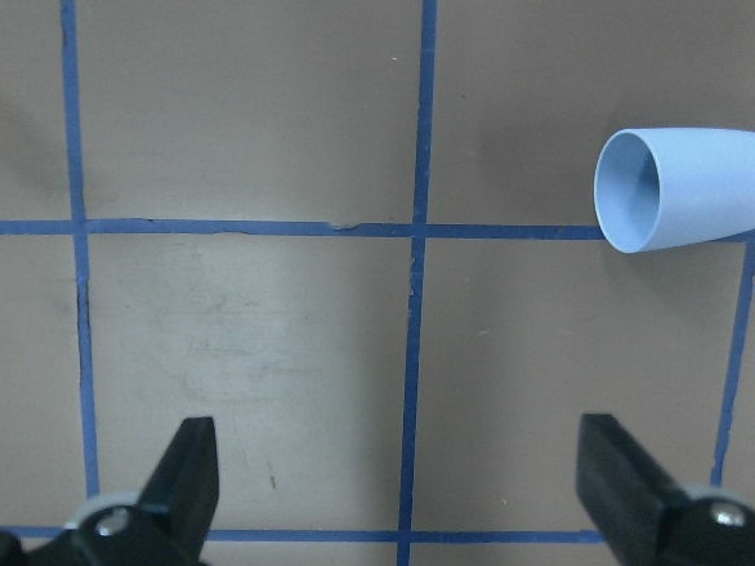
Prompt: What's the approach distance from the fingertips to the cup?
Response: approximately 20.5cm

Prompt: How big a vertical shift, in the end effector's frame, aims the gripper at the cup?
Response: up 5.3cm

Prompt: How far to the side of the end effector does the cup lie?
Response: right 16.7cm

